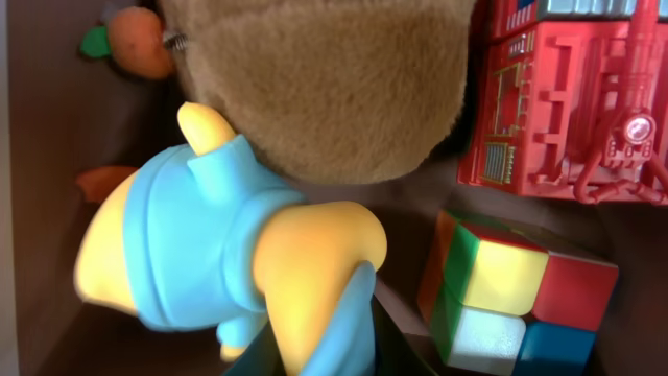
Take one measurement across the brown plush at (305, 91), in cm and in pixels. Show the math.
True size ≈ 7.9 cm
Opposite edges: (186, 91), (462, 91)
Apparent size = 462 − 186 = 276 px
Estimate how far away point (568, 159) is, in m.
0.090
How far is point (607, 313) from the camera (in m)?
0.118
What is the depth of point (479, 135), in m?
0.117
